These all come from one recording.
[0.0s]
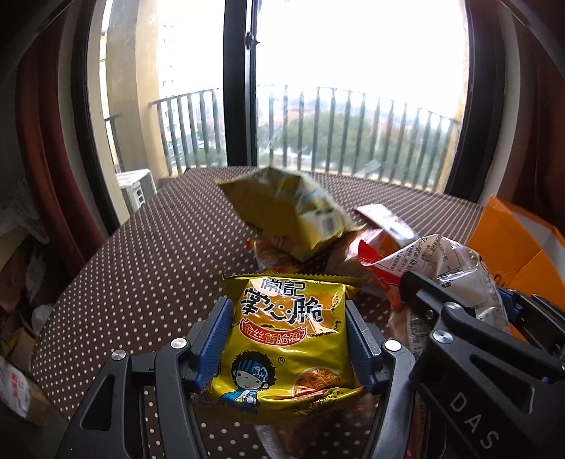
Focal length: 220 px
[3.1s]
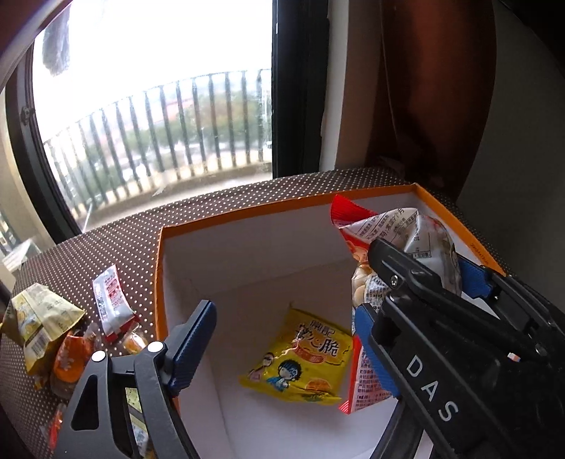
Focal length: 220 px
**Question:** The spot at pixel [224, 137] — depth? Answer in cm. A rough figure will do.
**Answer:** 49

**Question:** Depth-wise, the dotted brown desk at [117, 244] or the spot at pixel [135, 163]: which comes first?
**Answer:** dotted brown desk at [117, 244]

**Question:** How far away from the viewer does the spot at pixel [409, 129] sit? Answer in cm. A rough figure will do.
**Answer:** 47

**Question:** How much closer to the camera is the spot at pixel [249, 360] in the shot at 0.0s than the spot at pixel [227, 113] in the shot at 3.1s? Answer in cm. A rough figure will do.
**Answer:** 36

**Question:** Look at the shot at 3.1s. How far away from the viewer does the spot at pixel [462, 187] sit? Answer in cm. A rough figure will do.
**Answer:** 43

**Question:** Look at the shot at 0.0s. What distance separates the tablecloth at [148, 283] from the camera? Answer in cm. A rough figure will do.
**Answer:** 23

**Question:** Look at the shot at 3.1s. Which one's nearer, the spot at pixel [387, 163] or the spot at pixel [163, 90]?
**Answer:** spot at pixel [163, 90]

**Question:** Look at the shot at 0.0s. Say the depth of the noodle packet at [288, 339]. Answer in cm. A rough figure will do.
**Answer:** 9

